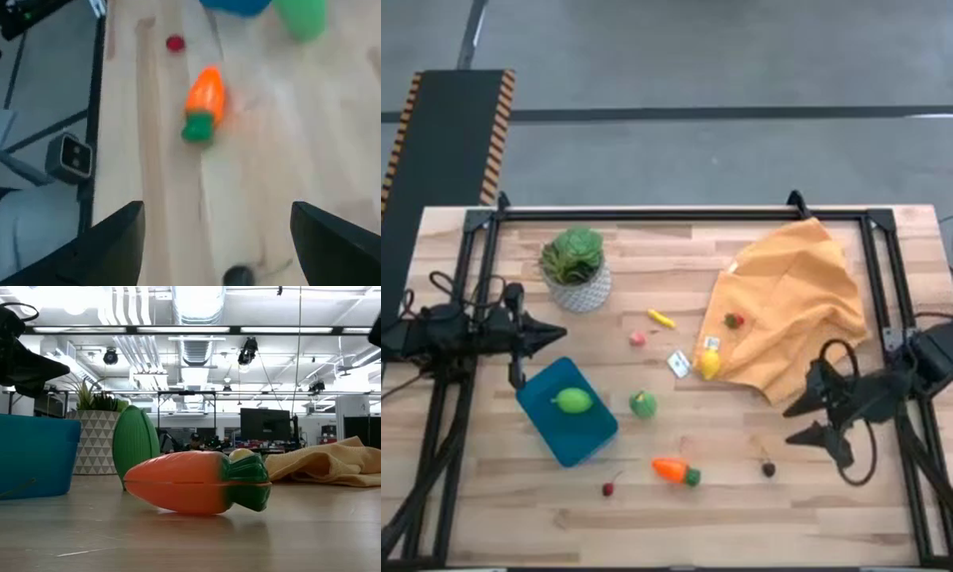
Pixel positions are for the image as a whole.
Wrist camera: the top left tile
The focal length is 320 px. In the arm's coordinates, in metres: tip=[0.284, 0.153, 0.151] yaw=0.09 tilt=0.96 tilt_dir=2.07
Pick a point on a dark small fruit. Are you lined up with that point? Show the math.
Dark small fruit: pixel (237, 278)
Spot straight below the gripper: (321, 276)
Offset right in the image ≈ -0.058 m
Offset up in the image ≈ 0.001 m
Image right, in the arm's axes = (cos(yaw), sin(yaw)) = (cos(0.09), sin(0.09)) = (0.996, 0.090)
Image up, in the arm's axes = (-sin(yaw), cos(yaw)) = (-0.090, 0.996)
Move = offset right * image right + offset up * image up = -0.058 * (0.996, 0.090) + 0.001 * (-0.090, 0.996) = (-0.058, -0.004) m
Goal = tip + move = (0.284, 0.153) + (-0.058, -0.004) = (0.226, 0.149) m
Distance to move = sqrt((-0.058)^2 + (-0.004)^2) = 0.058 m
Lined up (within 0.02 m)? 0.058 >= 0.02, so no
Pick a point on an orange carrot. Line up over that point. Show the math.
Orange carrot: pixel (204, 100)
Spot straight below the gripper: (321, 276)
Offset right in the image ≈ -0.075 m
Offset up in the image ≈ 0.166 m
Image right, in the arm's axes = (cos(yaw), sin(yaw)) = (cos(0.09), sin(0.09)) = (0.996, 0.090)
Image up, in the arm's axes = (-sin(yaw), cos(yaw)) = (-0.090, 0.996)
Move = offset right * image right + offset up * image up = -0.075 * (0.996, 0.090) + 0.166 * (-0.090, 0.996) = (-0.090, 0.159) m
Goal = tip + move = (0.284, 0.153) + (-0.090, 0.159) = (0.194, 0.312) m
Distance to move = sqrt((-0.090)^2 + 0.159^2) = 0.183 m
Lined up to begin with (within 0.02 m)? 0.183 >= 0.02, so no
